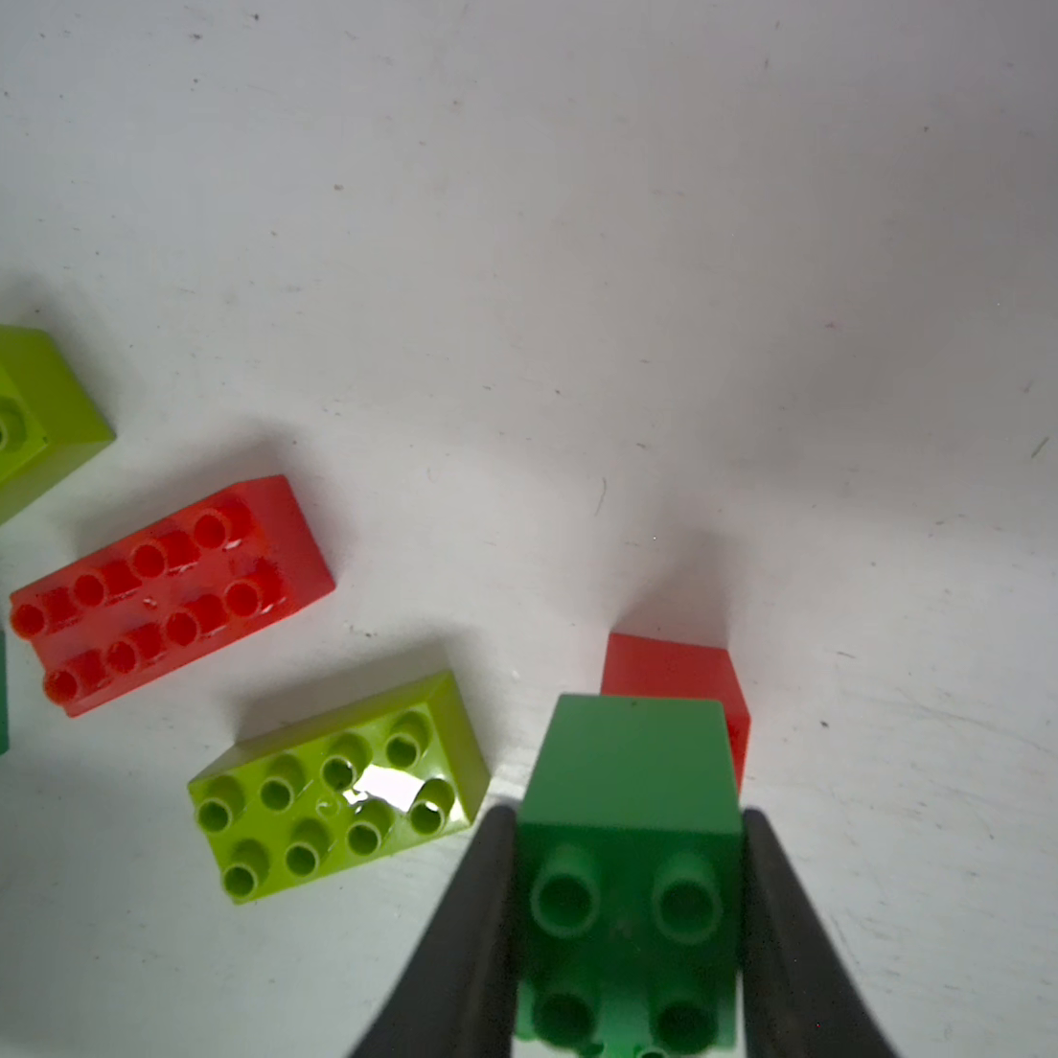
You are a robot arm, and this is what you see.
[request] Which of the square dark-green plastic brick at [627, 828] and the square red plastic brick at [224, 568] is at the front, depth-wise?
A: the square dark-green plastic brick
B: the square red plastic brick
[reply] A
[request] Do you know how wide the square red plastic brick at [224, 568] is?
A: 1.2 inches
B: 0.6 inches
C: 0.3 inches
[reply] A
